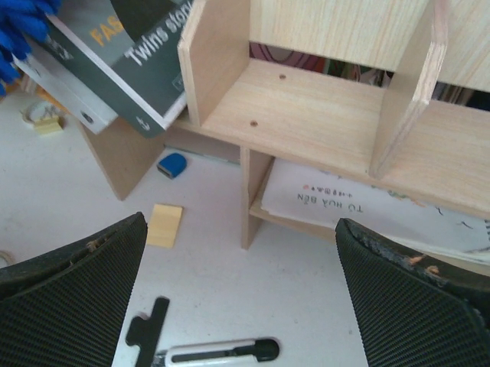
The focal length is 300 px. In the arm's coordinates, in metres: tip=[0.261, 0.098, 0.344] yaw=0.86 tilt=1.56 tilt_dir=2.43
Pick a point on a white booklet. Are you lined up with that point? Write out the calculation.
White booklet: pixel (302, 193)
Where the gripper would land if lowered vertically: (243, 353)
Gap right in the picture: about 0.078 m
Gap up in the picture: about 0.169 m
Picture right, in the arm's axes = (cos(yaw), sin(yaw)) = (cos(0.86), sin(0.86)) = (0.652, 0.758)
Picture up, in the arm's axes = (-sin(yaw), cos(yaw)) = (-0.758, 0.652)
Move = gap right * picture right + gap up * picture up = 0.078 * (0.652, 0.758) + 0.169 * (-0.758, 0.652) = (-0.077, 0.169) m
New position = tip + move = (0.261, 0.098) + (-0.077, 0.169) = (0.184, 0.267) m
Length of the move = sqrt((-0.077)^2 + 0.169^2) = 0.186 m
Lined up (within 0.02 m)? 0.186 >= 0.02, so no
